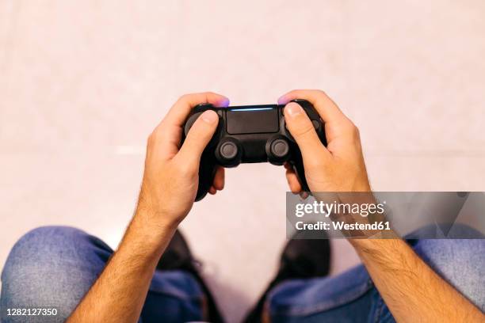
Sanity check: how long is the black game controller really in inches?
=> 6.3 in
